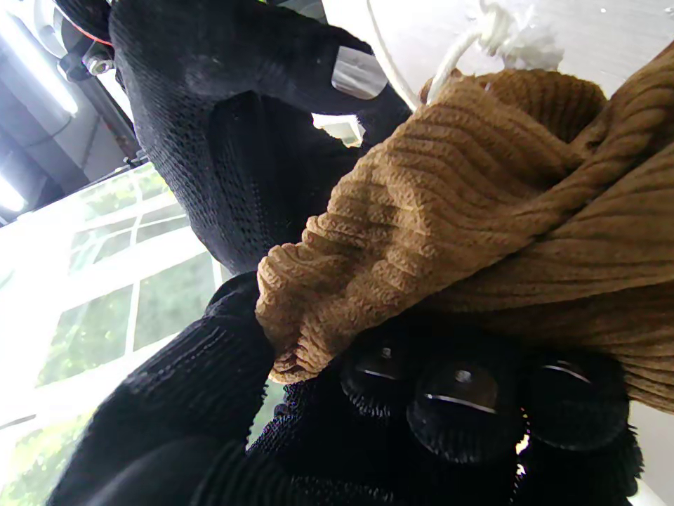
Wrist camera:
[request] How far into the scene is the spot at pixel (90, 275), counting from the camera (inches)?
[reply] Close to 34.3in.
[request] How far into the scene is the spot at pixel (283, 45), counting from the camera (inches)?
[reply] Close to 5.2in.
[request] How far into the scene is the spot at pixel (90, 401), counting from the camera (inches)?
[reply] Close to 24.0in.
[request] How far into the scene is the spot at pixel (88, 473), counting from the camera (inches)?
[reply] Close to 2.9in.
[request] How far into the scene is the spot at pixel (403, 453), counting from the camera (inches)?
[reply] Close to 4.2in.
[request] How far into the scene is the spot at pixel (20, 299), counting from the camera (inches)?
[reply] Close to 34.4in.
